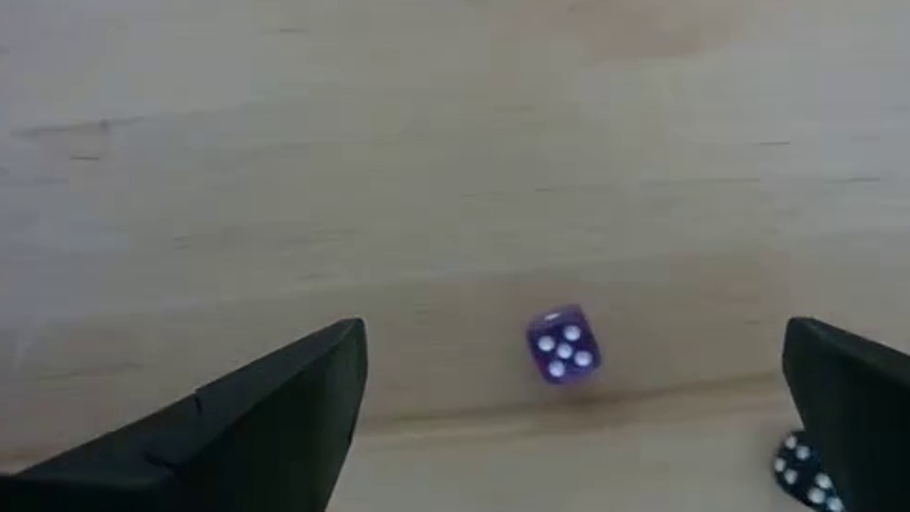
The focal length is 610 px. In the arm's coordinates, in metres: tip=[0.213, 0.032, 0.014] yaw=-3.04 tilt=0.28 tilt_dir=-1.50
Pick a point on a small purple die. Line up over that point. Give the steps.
Small purple die: pixel (563, 344)
Going straight down, the gripper lands at: (570, 311)
Offset right in the picture: about -0.002 m
Offset up in the picture: about -0.006 m
Picture right, in the arm's axes = (cos(yaw), sin(yaw)) = (cos(-3.04), sin(-3.04)) = (-0.995, -0.101)
Picture up, in the arm's axes = (-sin(yaw), cos(yaw)) = (0.101, -0.995)
Move = offset right * picture right + offset up * picture up = -0.002 * (-0.995, -0.101) + (-0.006) * (0.101, -0.995) = (0.001, 0.006) m
Goal = tip + move = (0.213, 0.032) + (0.001, 0.006) = (0.214, 0.038) m
Length of the move = sqrt(0.001^2 + 0.006^2) = 0.006 m
Lined up already (within 0.02 m)? 0.006 < 0.02, so yes
